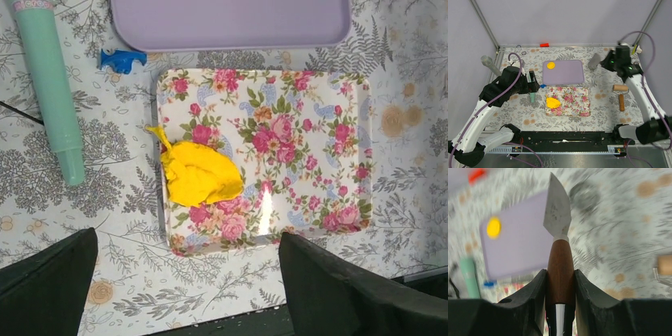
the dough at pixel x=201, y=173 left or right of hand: Right.
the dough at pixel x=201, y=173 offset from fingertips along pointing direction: 19.3 cm.
